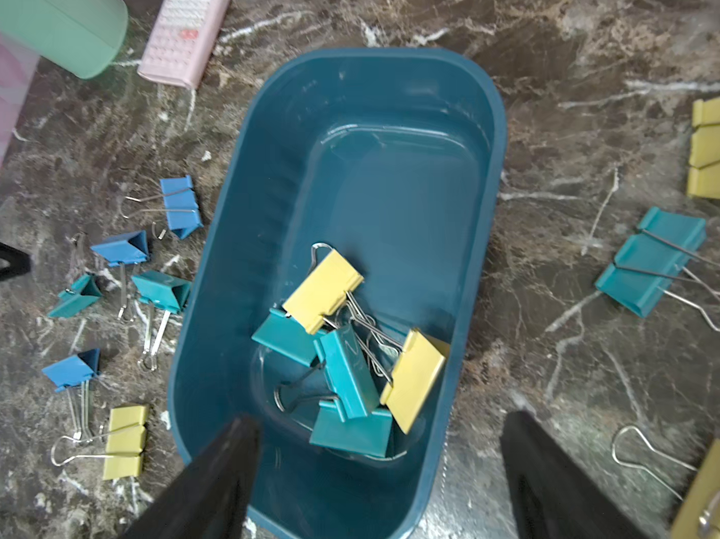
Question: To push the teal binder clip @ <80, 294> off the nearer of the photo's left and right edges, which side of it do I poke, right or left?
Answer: right

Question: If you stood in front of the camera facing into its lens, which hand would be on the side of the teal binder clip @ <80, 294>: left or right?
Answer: right

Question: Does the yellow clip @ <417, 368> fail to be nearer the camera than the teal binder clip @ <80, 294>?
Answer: no

